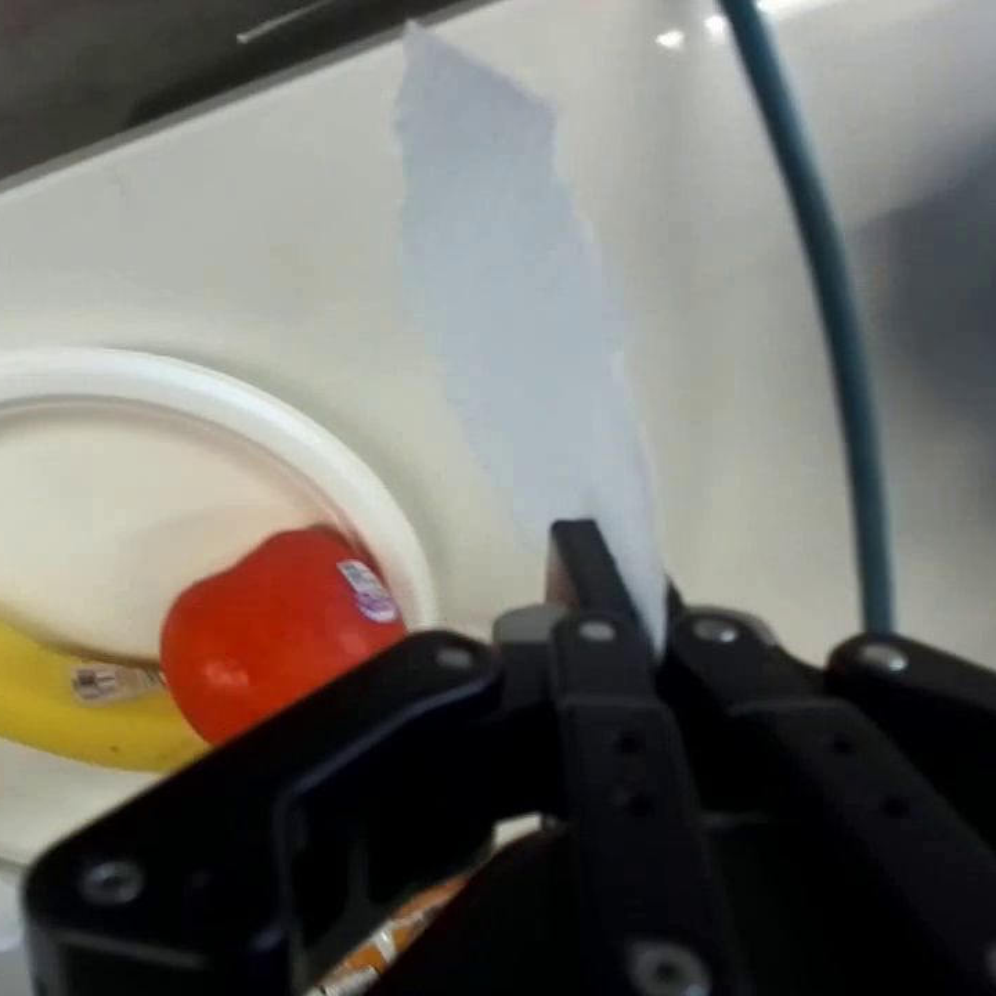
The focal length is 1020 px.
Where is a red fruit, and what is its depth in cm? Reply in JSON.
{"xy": [277, 623], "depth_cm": 30.7}
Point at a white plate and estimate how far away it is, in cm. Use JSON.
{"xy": [98, 381], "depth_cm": 31.0}
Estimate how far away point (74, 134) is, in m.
1.151
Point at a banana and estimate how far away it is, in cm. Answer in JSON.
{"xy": [3, 679], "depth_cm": 34.6}
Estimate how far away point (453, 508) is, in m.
0.357
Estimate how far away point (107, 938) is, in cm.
8.0
